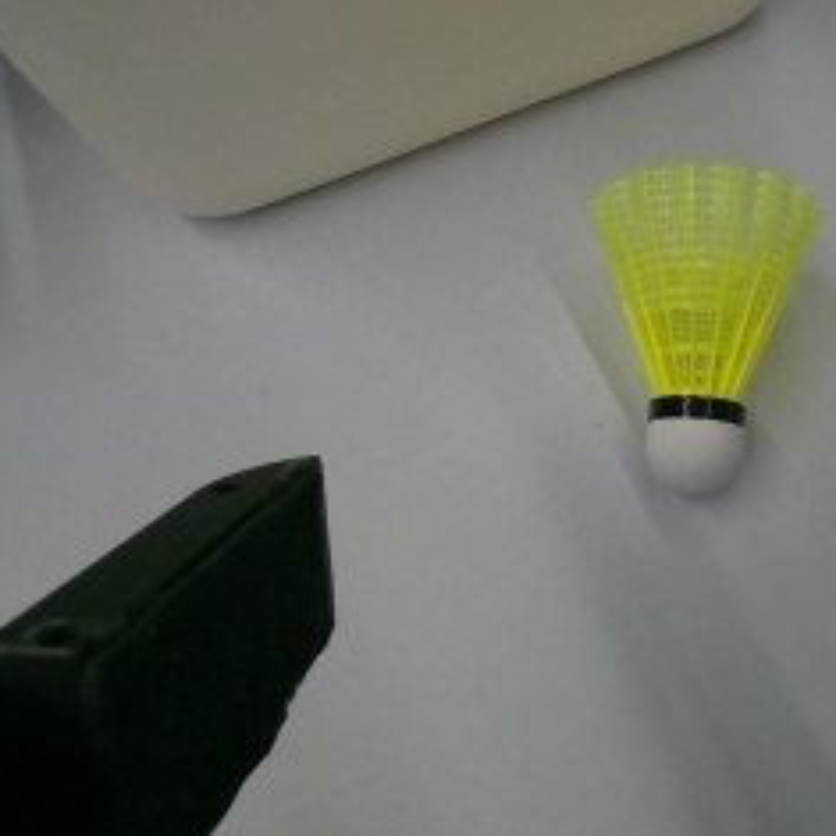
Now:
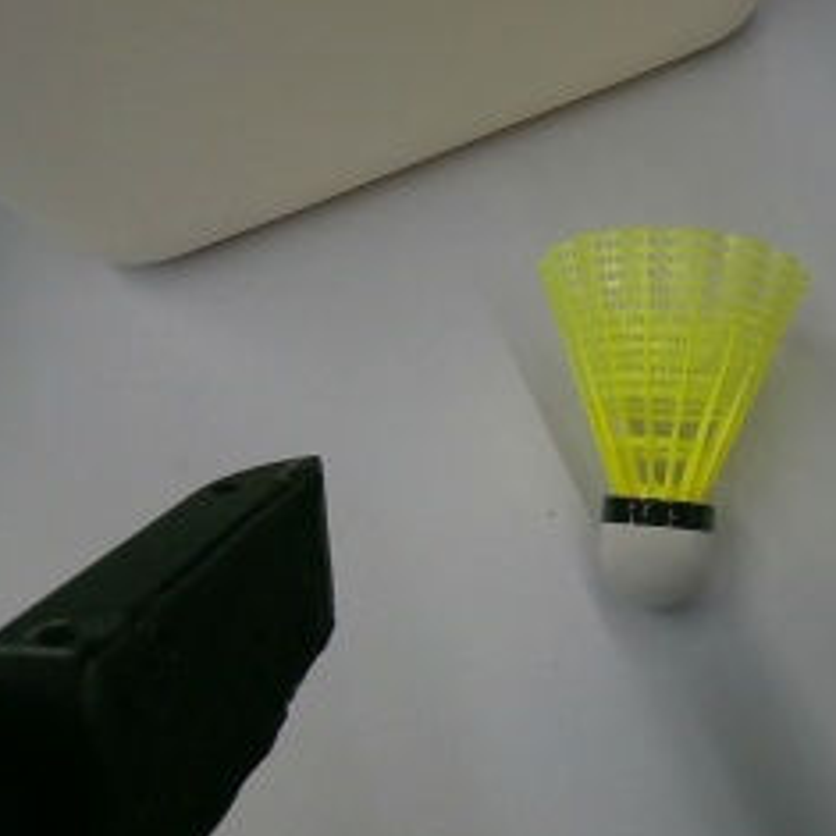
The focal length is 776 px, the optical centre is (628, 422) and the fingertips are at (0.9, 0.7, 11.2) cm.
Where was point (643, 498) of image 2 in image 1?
[685, 395]
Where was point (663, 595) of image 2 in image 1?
[704, 480]
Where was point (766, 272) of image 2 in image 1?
[790, 204]
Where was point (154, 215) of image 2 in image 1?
[239, 168]
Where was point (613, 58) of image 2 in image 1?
[641, 39]
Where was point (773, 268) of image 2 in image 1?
[795, 201]
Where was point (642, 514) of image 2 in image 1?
[684, 410]
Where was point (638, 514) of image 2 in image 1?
[681, 410]
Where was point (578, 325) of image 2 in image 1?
[630, 251]
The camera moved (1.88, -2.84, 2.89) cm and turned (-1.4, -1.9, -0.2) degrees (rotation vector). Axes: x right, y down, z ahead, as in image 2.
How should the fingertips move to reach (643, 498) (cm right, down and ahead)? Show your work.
Same point in image 1: (685, 395)
Lens distortion: small
With the camera's turn undone = (685, 395) rotated by (1.4, 1.9, 0.2) degrees = (711, 376)
Disparity in y = 376 - 498 = -122 px
Pixels from centre = 376 - 422 = -46 px
Depth = (focal length × move down - pixels from centre × move ahead) / disparity = (776 × (-2.84) - (-46) × 2.89) / (-122) = (-2203.84 - (-132.94)) / (-122) = -2070.9 / (-122) = 17.0 cm
Right of the camera = (x - centre x) × depth / focal length = (643 - 628) × 17.0 / 776 = 0.3 cm
Down from the camera = (y - centre y) × depth / focal length = (498 - 422) × 17.0 / 776 = 1.7 cm
From the fingertips = (right, down, depth) - fingertips = (0.3, 1.7, 17.0) - (0.9, 0.7, 11.2) = (-0.6, 1.0, 5.8) cm
Between the fingers? no
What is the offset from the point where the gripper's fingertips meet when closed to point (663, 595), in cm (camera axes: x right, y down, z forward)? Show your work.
Same point in image 1: (704, 480)
Lens distortion: small
With the camera's turn undone = (704, 480) rotated by (1.4, 1.9, 0.2) degrees = (730, 461)
Disparity in y = 461 - 595 = -134 px
Pixels from centre = 461 - 422 = 39 px
Depth = (focal length × move down - pixels from centre × move ahead) / disparity = (776 × (-2.84) - 39 × 2.89) / (-134) = (-2203.84 - 112.71) / (-134) = -2316.55 / (-134) = 17.3 cm
Right of the camera = (x - centre x) × depth / focal length = (663 - 628) × 17.3 / 776 = 0.8 cm
Down from the camera = (y - centre y) × depth / focal length = (595 - 422) × 17.3 / 776 = 3.9 cm
From the fingertips = (right, down, depth) - fingertips = (0.8, 3.9, 17.3) - (0.9, 0.7, 11.2) = (-0.1, 3.2, 6.1) cm
Between the fingers? no
